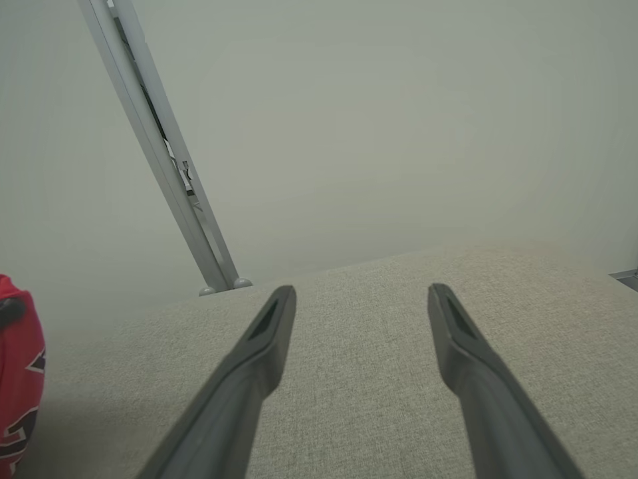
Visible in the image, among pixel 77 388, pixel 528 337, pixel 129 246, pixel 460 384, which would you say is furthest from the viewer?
pixel 129 246

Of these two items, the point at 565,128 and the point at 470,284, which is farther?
the point at 565,128

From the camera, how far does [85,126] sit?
619 mm

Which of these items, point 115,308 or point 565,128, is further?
point 115,308

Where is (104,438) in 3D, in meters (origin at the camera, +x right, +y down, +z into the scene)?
(-0.156, 0.144, 0.240)

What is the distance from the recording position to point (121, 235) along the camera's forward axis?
0.697 metres

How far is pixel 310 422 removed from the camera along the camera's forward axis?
212 millimetres

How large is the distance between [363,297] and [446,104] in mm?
436

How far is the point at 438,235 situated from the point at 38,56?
769 millimetres

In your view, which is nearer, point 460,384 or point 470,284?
point 460,384

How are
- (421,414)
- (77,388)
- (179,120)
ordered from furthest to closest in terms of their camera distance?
(179,120)
(77,388)
(421,414)

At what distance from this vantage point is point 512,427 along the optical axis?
54 millimetres

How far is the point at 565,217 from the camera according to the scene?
663 millimetres

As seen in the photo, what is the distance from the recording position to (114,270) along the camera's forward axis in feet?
2.391

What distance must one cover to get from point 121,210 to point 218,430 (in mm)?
720

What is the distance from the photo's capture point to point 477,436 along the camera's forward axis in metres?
0.062

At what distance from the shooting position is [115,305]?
76.2 cm

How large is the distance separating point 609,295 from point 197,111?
653 mm

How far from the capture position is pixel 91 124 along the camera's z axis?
2.028ft

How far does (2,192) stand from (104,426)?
635mm

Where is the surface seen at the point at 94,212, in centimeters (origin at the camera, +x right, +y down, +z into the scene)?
(-43.1, -5.0, 68.0)

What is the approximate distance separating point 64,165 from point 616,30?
1.009 meters

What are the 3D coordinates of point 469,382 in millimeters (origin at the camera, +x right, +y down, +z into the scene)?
(34, 32, 69)
